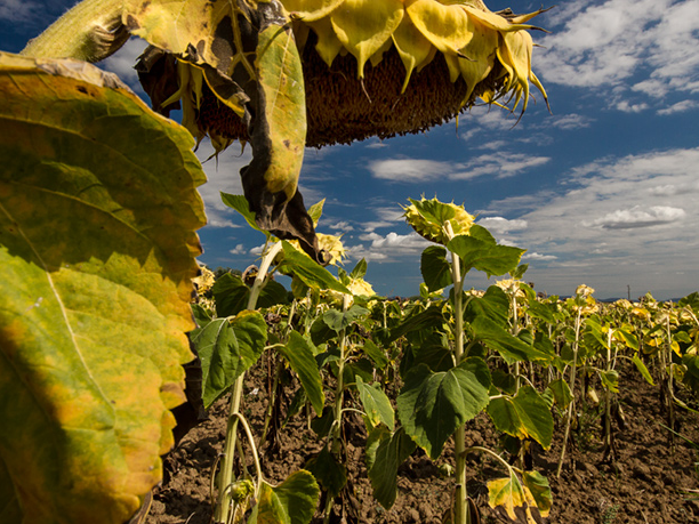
Between the wilting leaf at 231,63 and the sunflower at 370,55, the one lying at greater depth is the sunflower.
